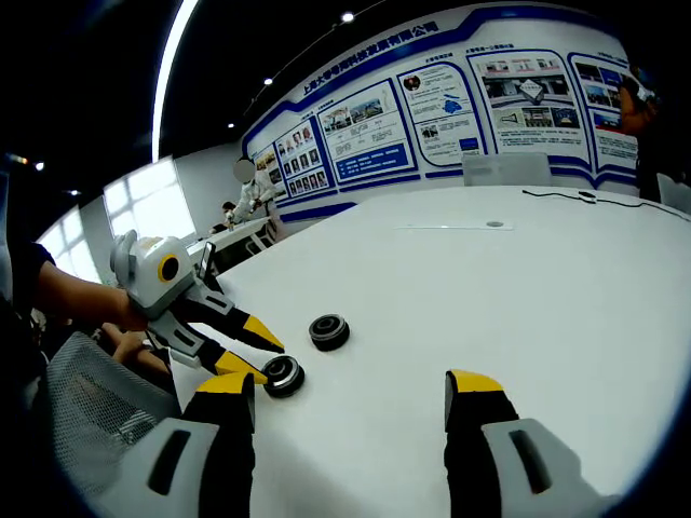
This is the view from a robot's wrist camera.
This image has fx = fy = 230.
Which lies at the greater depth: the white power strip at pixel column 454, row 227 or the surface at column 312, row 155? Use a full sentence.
In terms of distance to the camera, between the white power strip at pixel column 454, row 227 and the surface at column 312, row 155 the larger belongs to the surface at column 312, row 155.
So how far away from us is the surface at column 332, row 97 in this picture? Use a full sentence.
Relative to the camera, the surface at column 332, row 97 sits at a depth of 218.3 centimetres.
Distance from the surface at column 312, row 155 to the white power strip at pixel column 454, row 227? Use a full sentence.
The actual distance between the white power strip at pixel column 454, row 227 and the surface at column 312, row 155 is close to 287.4 centimetres.
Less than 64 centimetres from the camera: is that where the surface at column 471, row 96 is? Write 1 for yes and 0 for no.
0
